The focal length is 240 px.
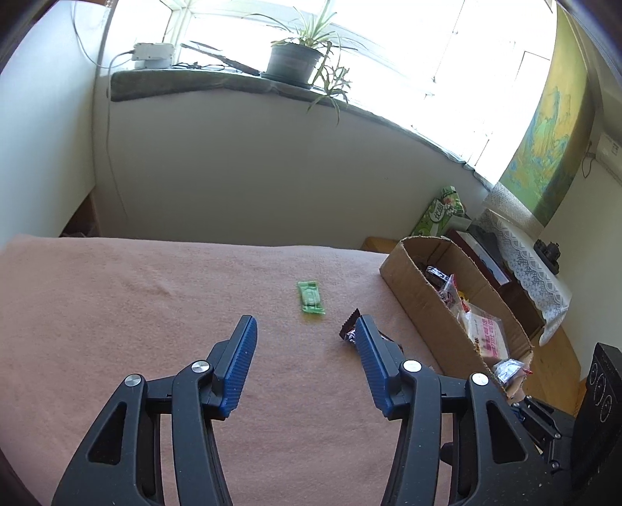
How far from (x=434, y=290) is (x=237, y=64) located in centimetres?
97.7

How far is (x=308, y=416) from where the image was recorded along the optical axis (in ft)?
0.56

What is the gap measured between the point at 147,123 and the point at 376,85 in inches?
51.22

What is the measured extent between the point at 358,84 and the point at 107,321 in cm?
152.5

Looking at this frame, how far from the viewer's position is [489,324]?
10.18 inches

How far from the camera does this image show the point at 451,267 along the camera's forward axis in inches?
14.93

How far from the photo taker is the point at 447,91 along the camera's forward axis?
46.79 inches

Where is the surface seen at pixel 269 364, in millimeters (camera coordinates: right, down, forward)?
(-33, 94, 198)

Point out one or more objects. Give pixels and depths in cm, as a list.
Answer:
- light green packet (311, 298): 26.4 cm
- cardboard box (424, 308): 26.3 cm
- potted plant (296, 58): 43.5 cm
- green tissue box (439, 214): 83.0 cm

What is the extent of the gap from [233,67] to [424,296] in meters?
0.99

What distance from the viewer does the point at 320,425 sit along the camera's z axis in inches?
6.61

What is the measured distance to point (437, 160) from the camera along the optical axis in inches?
28.59

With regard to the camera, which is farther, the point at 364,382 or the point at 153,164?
the point at 153,164

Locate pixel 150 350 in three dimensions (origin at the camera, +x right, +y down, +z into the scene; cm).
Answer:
(-13.5, 8.0, 16.5)

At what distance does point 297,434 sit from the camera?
0.514 feet

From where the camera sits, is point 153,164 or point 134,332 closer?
point 134,332

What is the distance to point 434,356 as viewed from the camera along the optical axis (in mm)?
251

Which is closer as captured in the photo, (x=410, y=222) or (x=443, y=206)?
(x=443, y=206)
